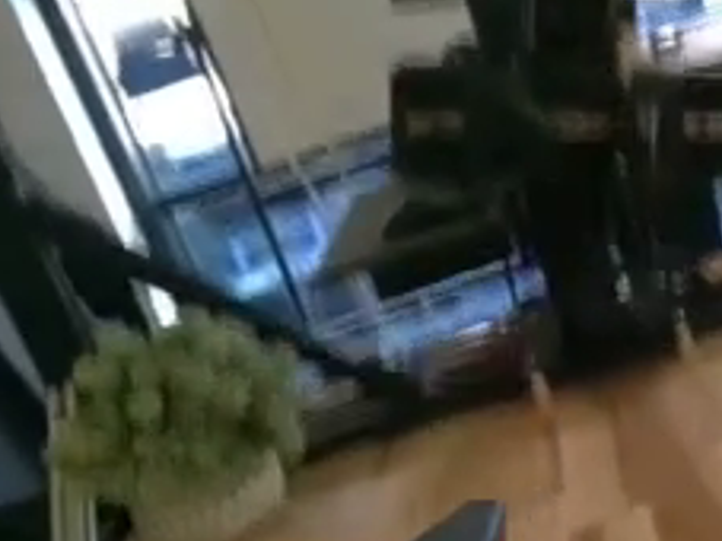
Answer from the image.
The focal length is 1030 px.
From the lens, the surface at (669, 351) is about 0.703 m away.
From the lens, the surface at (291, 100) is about 3.221 m away.
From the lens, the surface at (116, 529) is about 0.759 m away.
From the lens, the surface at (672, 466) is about 0.537 m away.
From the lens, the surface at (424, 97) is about 0.540 m away.
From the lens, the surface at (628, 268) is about 0.720 m away.
